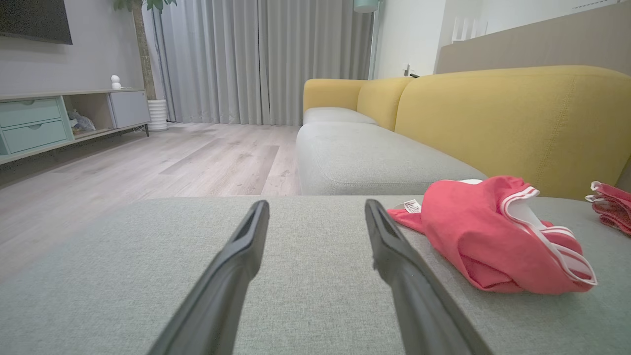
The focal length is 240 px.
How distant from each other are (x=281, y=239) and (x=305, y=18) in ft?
12.326

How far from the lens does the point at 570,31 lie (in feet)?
2.663

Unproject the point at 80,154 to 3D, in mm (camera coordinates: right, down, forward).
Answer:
(-1972, -284, 1933)

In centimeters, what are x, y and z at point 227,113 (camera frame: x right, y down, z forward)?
(-132.0, -112.8, 360.9)

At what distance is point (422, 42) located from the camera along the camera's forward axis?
190.4 centimetres

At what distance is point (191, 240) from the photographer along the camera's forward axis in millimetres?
324

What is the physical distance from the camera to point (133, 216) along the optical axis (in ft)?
1.265

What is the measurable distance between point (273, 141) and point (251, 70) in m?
1.501

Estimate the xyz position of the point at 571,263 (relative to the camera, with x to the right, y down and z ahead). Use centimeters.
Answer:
(23.8, 7.0, 21.2)

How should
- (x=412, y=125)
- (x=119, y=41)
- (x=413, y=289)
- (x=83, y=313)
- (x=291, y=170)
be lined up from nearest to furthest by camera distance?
(x=413, y=289)
(x=83, y=313)
(x=412, y=125)
(x=291, y=170)
(x=119, y=41)

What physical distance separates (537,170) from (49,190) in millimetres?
2244

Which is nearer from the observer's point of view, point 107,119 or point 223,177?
point 223,177

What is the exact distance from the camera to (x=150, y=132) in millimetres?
2819

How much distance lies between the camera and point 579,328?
8.35 inches

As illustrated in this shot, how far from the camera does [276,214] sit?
1.289 feet

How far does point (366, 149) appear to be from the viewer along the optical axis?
34.61 inches

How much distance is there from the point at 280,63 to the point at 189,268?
3.674 m

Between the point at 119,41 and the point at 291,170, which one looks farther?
the point at 119,41

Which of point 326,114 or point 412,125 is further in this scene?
point 326,114

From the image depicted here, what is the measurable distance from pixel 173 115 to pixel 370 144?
360.2 centimetres

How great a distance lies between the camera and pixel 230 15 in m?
3.157

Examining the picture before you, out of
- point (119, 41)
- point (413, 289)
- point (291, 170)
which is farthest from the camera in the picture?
point (119, 41)

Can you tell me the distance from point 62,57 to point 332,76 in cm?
293.5
